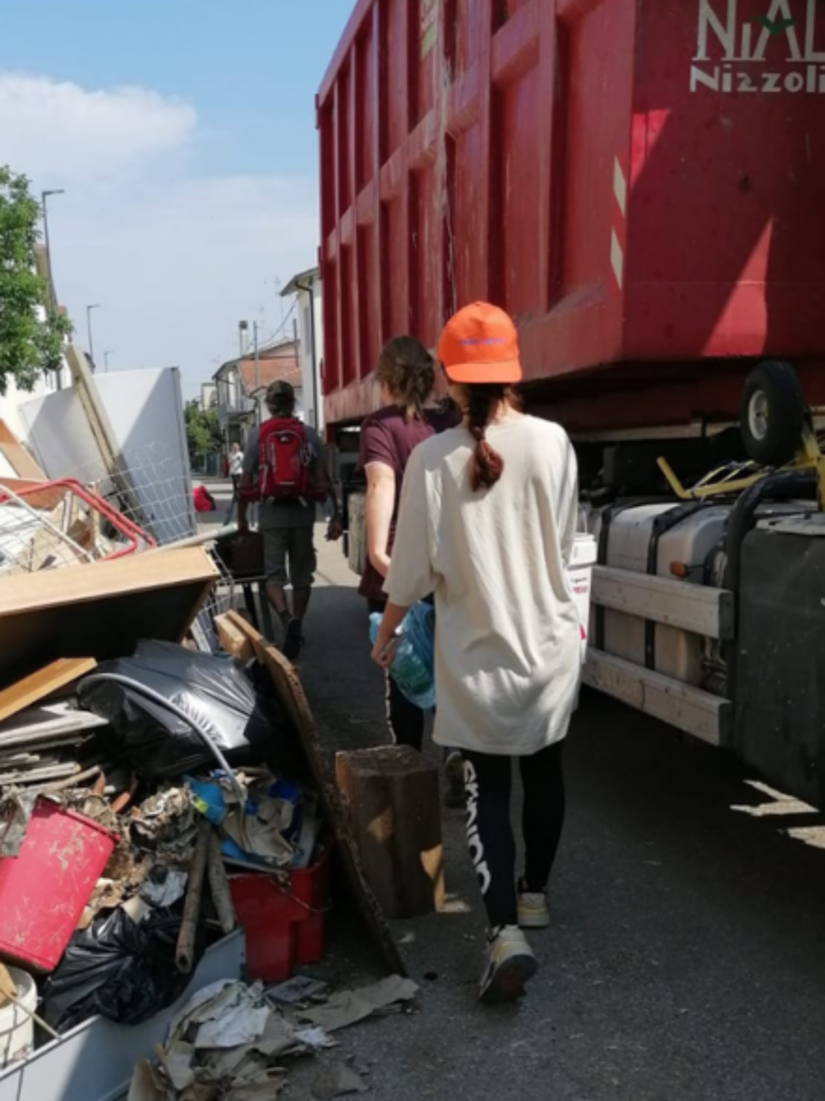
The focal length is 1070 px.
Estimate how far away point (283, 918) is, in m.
2.82
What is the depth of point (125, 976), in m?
2.40
